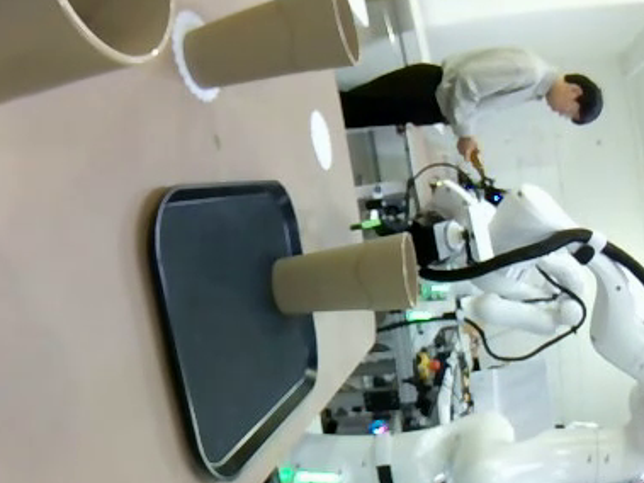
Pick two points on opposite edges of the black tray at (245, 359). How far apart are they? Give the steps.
Physical size ≈ 26.2 cm
Edges: (214, 186), (257, 448)
Size in pixels = √((257 - 214)² + (448 - 186)²) = 266 px
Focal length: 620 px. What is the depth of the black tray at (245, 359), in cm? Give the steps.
Distance = focal length × physical size / size in pixels = 620 × 26.2 / 266 = 61.1 cm
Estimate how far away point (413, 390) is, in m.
2.637
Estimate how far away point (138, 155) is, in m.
0.474
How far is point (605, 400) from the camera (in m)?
4.735
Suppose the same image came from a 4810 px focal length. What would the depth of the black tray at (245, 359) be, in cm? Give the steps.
Distance = focal length × physical size / size in pixels = 4810 × 26.2 / 266 = 473.8 cm
